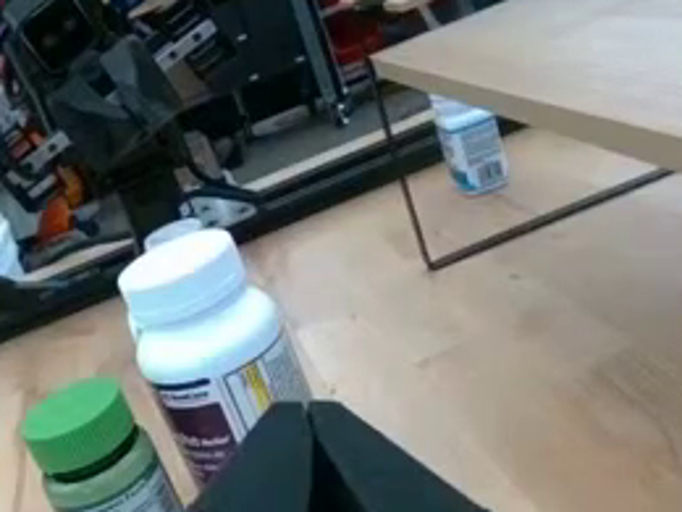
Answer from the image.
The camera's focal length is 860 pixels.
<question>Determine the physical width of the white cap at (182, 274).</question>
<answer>roughly 4.8 cm</answer>
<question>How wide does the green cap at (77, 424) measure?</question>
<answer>roughly 4.2 cm</answer>
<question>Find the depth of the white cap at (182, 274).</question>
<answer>roughly 32.3 cm</answer>
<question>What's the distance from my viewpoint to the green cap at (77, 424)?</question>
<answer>roughly 33.2 cm</answer>
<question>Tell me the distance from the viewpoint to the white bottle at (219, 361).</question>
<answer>roughly 32.0 cm</answer>
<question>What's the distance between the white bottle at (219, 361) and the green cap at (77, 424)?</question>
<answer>roughly 6.2 cm</answer>
